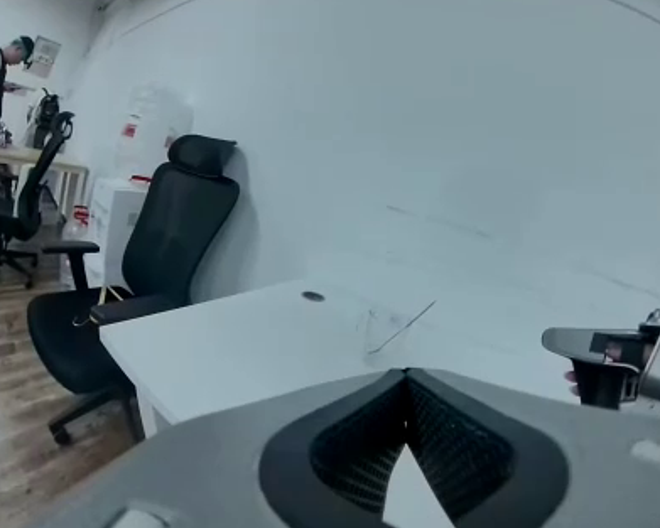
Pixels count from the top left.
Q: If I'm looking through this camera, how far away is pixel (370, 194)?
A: About 30.6 in
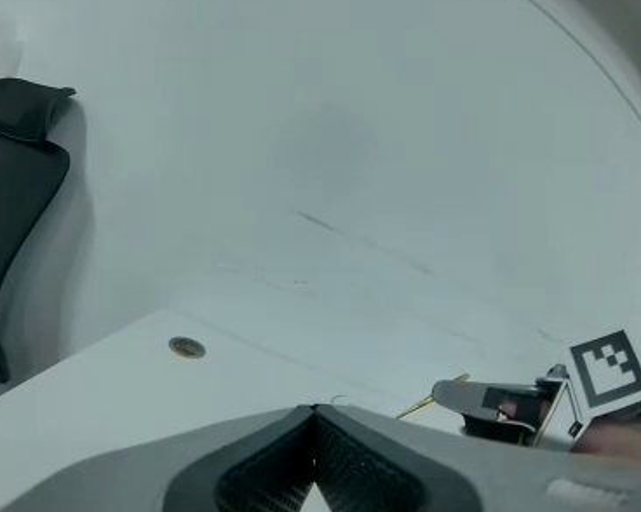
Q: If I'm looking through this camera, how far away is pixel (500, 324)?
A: About 23.8 in
